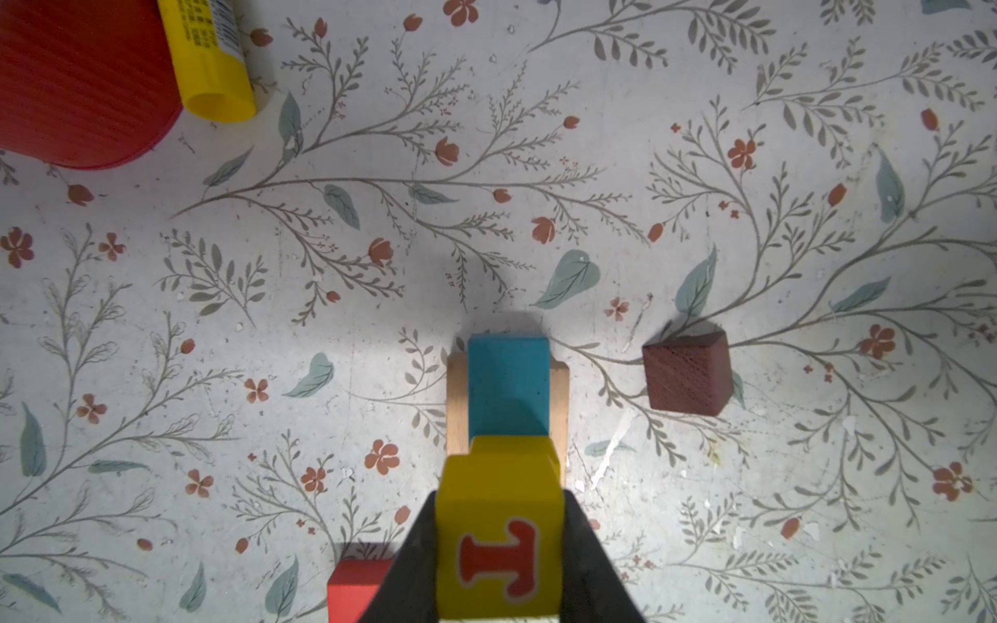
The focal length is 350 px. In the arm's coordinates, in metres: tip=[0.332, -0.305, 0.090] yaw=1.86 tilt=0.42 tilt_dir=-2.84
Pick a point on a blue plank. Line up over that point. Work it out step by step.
Blue plank: pixel (507, 383)
Going straight down, the gripper lands at: (496, 514)
Gap right in the image ≈ 0.004 m
Gap up in the image ≈ 0.026 m
Image right, in the arm's axes = (cos(yaw), sin(yaw)) = (cos(1.86), sin(1.86)) = (-0.285, 0.958)
Image up, in the arm's axes = (-sin(yaw), cos(yaw)) = (-0.958, -0.285)
Move = gap right × image right + gap up × image up = 0.004 × (-0.285, 0.958) + 0.026 × (-0.958, -0.285) = (-0.026, -0.004) m
Target = tip + move = (0.332, -0.305) + (-0.026, -0.004) = (0.306, -0.309) m
Distance to move = √((-0.026)² + (-0.004)²) = 0.026 m
Lined up to begin with (within 0.02 m)? 0.026 ≥ 0.02, so no
